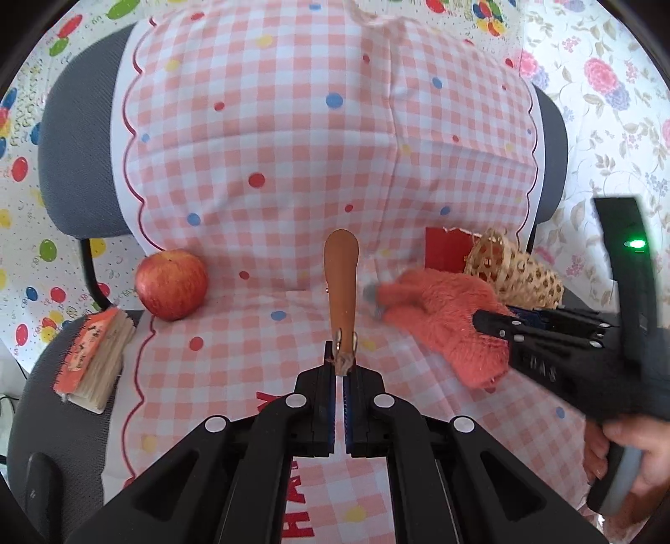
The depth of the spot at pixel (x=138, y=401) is 0.153 m.
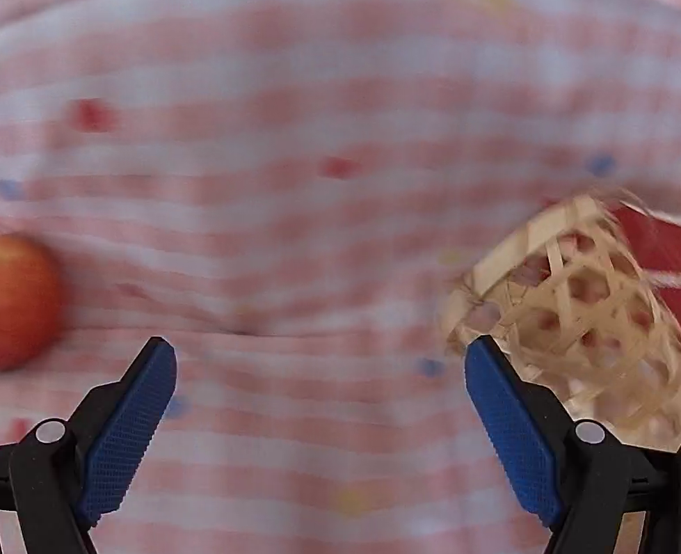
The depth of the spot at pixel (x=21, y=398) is 0.175 m.
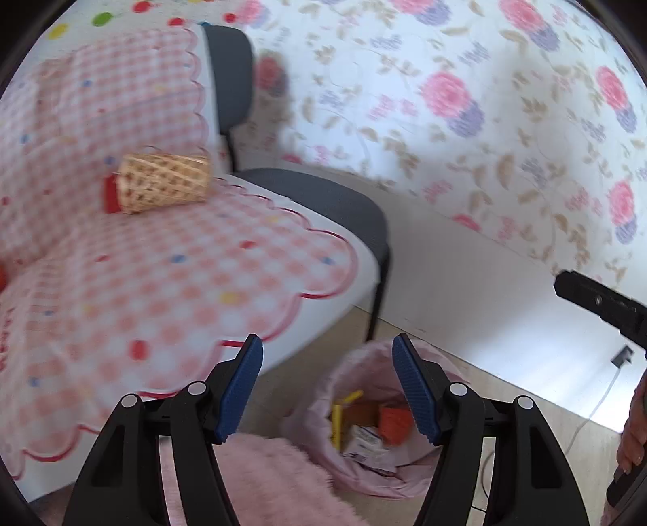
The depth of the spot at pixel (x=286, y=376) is 0.624 m.
